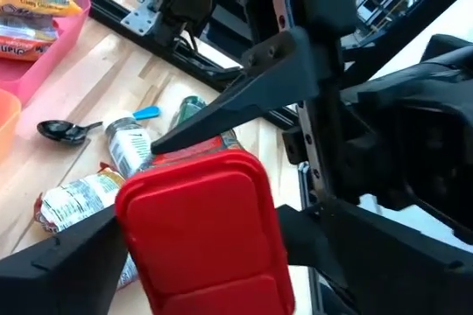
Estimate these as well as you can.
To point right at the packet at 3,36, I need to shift 26cm to the left and 8cm up.
